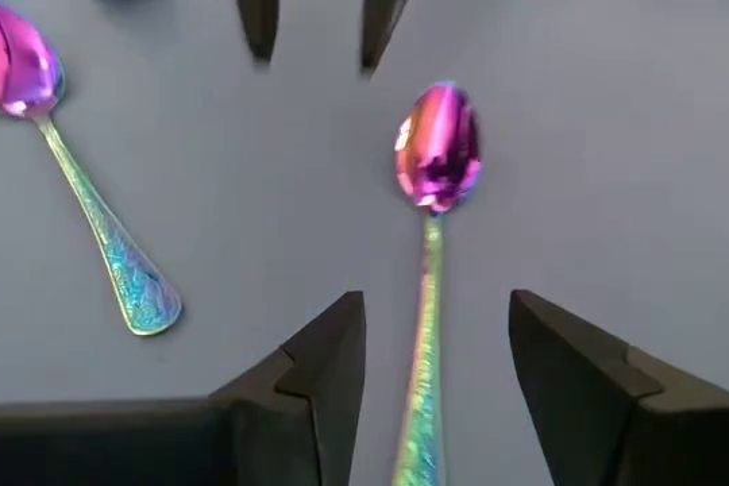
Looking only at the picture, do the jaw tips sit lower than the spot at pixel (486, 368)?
no
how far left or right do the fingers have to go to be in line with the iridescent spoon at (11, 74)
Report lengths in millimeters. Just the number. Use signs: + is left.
+193
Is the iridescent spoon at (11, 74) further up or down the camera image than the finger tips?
up
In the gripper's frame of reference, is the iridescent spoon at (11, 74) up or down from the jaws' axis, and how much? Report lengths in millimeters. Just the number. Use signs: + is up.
+57
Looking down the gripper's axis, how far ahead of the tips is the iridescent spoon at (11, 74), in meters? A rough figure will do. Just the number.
0.13
